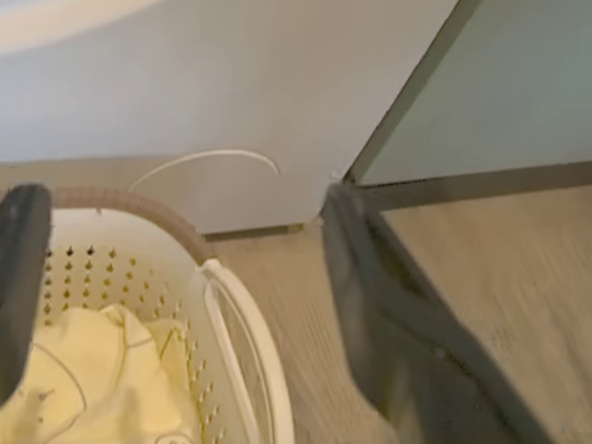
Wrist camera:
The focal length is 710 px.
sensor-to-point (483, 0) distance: 38.2 cm
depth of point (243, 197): 50.7 cm
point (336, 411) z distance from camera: 53.7 cm
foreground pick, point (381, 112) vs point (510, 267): Point (381, 112)
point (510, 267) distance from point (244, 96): 35.7 cm
